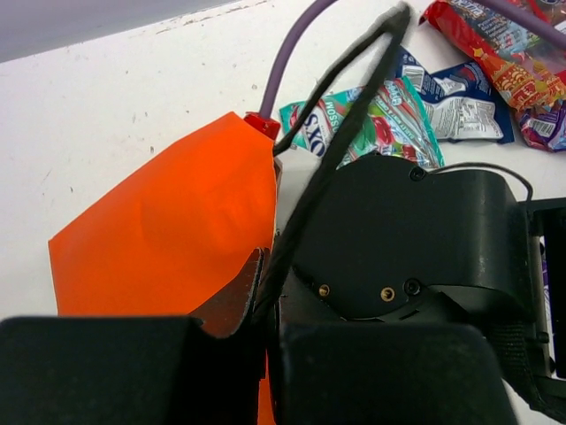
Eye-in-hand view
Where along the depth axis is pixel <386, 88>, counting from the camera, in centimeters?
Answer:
43.7
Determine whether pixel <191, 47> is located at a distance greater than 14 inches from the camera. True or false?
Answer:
true
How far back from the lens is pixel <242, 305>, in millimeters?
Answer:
91
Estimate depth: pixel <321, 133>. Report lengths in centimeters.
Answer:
42.9
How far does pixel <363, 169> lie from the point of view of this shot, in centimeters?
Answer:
12.3
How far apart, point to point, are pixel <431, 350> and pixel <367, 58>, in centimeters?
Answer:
54.6
